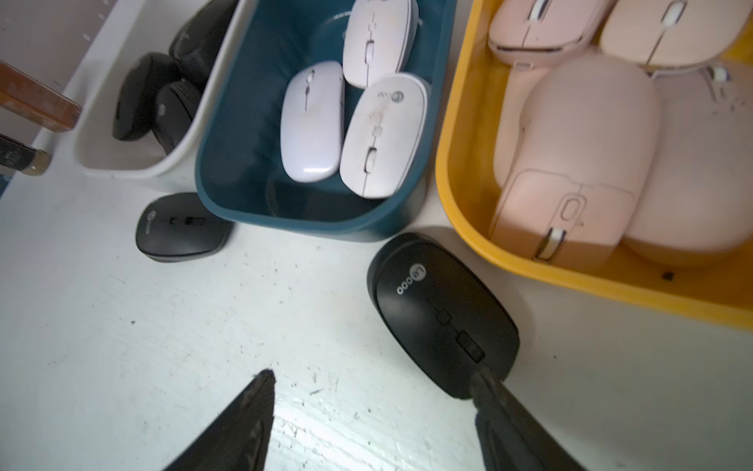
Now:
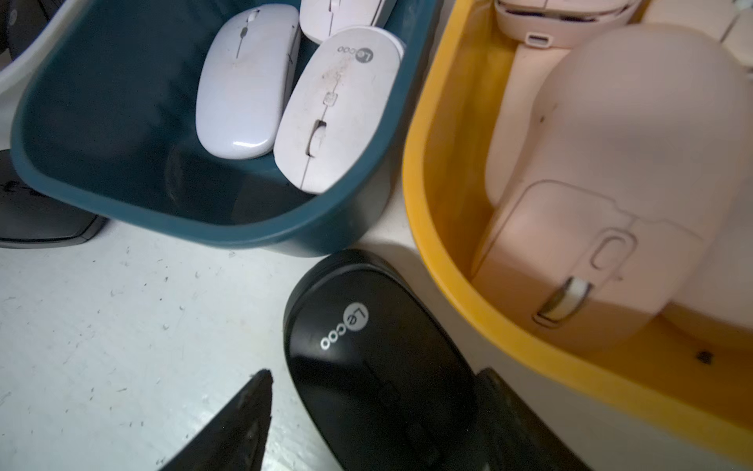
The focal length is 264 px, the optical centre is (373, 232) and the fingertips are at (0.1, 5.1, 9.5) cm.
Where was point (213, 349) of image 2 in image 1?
[316, 312]
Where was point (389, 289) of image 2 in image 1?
[437, 253]
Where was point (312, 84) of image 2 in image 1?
[363, 122]
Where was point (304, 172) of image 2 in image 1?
[364, 184]
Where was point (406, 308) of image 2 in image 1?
[449, 264]
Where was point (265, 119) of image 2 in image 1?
[330, 150]
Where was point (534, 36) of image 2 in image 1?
[520, 63]
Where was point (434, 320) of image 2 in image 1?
[468, 269]
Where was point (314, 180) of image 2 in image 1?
[372, 189]
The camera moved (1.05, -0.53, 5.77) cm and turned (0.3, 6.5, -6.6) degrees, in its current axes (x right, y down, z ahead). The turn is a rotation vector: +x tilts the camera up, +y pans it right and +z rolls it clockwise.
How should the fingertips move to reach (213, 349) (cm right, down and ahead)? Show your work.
Same point in image 1: (316, 312)
Lens distortion: small
Without the rotation = (316, 312) rotated by (-0.3, -6.5, 6.6) degrees = (274, 307)
Parallax in x = 274 - 213 = 61 px
Pixels from centre = 274 - 373 = -99 px
Depth = (focal length * move right - pixels from centre * move ahead) / parallax = (264 * 1.05 - (-99) * 5.77) / 61 = (277.2 - (-571.23)) / 61 = 848.43 / 61 = 13.9 cm
Right of the camera ≈ -8.4 cm
Down from the camera ≈ 5.7 cm
Offset = (right, down, depth) - fingertips = (-8.4, 5.7, 13.9) - (0.1, 5.1, 9.5) = (-8.5, 0.6, 4.4) cm
If I closed now, would that point be between the fingertips? no
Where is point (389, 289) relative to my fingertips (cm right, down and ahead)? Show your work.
Same point in image 1: (437, 253)
Lens distortion: small
Without the rotation = (437, 253) rotated by (-0.3, -6.5, 6.6) degrees = (403, 259)
Parallax in y = 259 - 289 = -30 px
Pixels from centre = 259 - 232 = 27 px
Depth = (focal length * move down - pixels from centre * move ahead) / parallax = (264 * (-0.53) - 27 * 5.77) / (-30) = (-139.92 - 155.79) / (-30) = -295.71 / (-30) = 9.9 cm
Right of the camera = (x - centre x) * depth / focal length = (389 - 373) * 9.9 / 264 = 0.6 cm
Down from the camera = (y - centre y) * depth / focal length = (289 - 232) * 9.9 / 264 = 2.1 cm
Offset = (right, down, depth) - fingertips = (0.6, 2.1, 9.9) - (0.1, 5.1, 9.5) = (0.5, -3.0, 0.4) cm
If I closed now, would that point be between the fingertips? no
